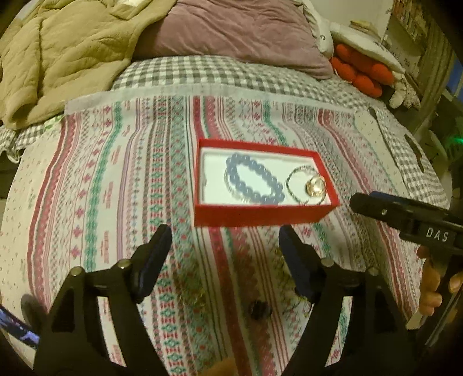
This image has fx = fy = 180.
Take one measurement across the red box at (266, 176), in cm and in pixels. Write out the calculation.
Real size ≈ 10.7 cm
Edge pixels: (266, 144), (266, 226)
Apparent size = 226 - 144 = 82 px
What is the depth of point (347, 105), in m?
0.502
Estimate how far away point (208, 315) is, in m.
0.149
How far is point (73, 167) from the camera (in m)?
0.227
